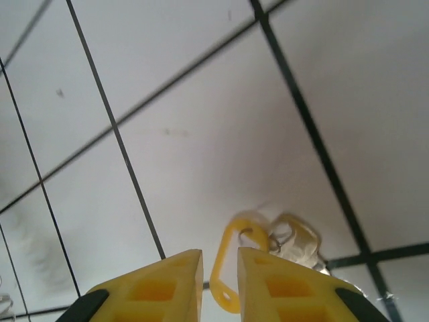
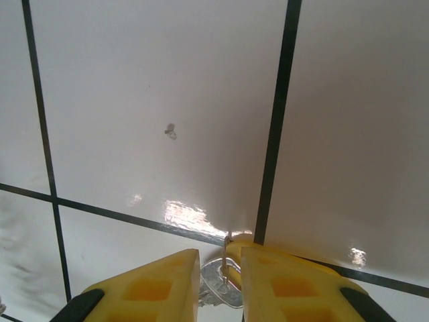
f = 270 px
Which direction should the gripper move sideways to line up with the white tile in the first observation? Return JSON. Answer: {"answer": "left"}
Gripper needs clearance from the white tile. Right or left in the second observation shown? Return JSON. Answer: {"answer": "right"}
